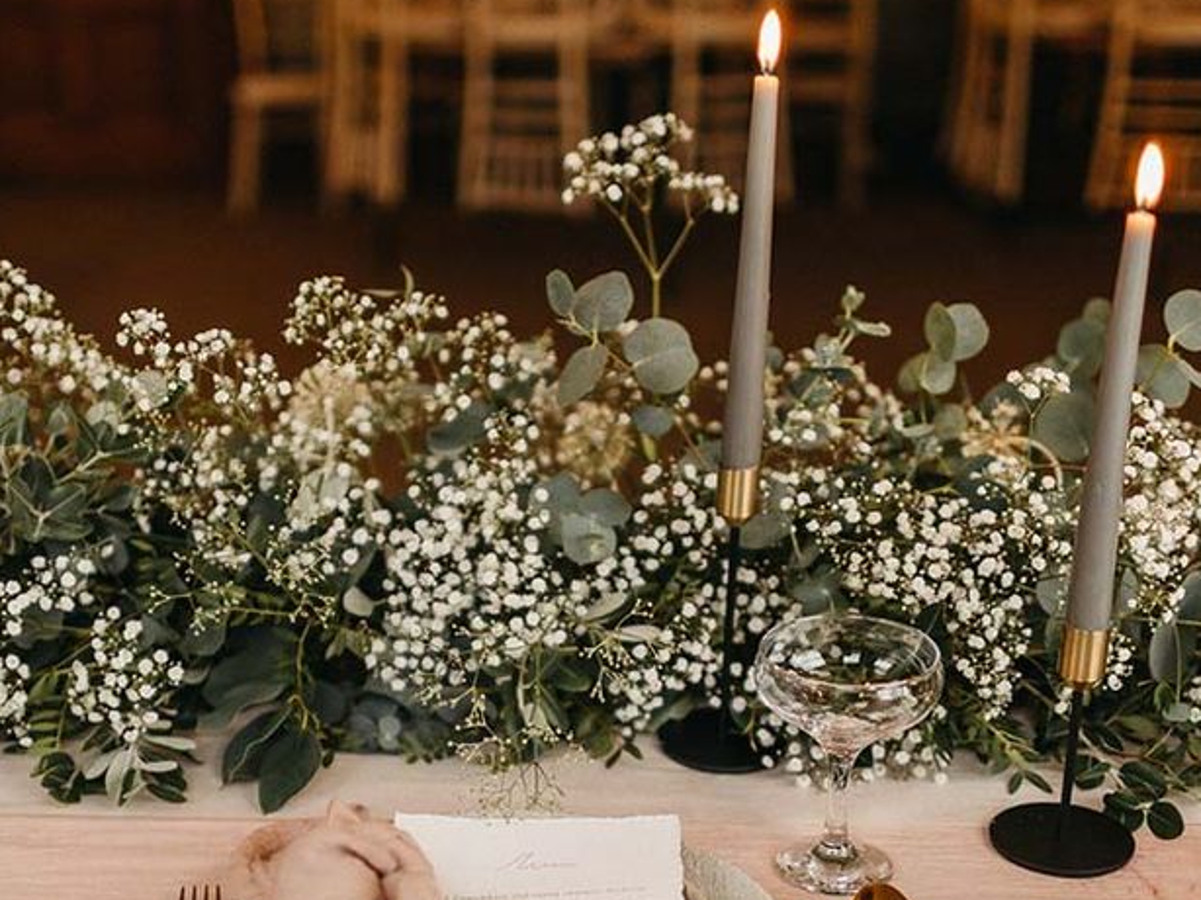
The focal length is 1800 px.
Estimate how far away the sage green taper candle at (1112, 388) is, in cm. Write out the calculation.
Opposite edges: (1149, 142), (1088, 631)
Real size ≈ 33.2 cm
Size in the image = √((1149 - 1088)² + (631 - 142)²) = 493 px
Depth = focal length · real size / size in the image = 1800 · 33.2 / 493 = 121.2 cm
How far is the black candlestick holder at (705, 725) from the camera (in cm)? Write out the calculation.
Opposite edges: (723, 467), (725, 774)
Real size ≈ 25.2 cm
Size in the image = √((725 - 723)² + (774 - 467)²) = 307 px
Depth = focal length · real size / size in the image = 1800 · 25.2 / 307 = 147.8 cm
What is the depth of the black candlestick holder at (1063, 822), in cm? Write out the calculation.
Opposite edges: (1064, 630), (1097, 878)
Real size ≈ 18.5 cm
Size in the image = √((1097 - 1064)² + (878 - 630)²) = 250 px
Depth = focal length · real size / size in the image = 1800 · 18.5 / 250 = 133.2 cm
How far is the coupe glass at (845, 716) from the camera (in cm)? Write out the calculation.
Opposite edges: (867, 615), (792, 884)
Real size ≈ 20.2 cm
Size in the image = √((867 - 792)² + (884 - 615)²) = 279 px
Depth = focal length · real size / size in the image = 1800 · 20.2 / 279 = 130.3 cm
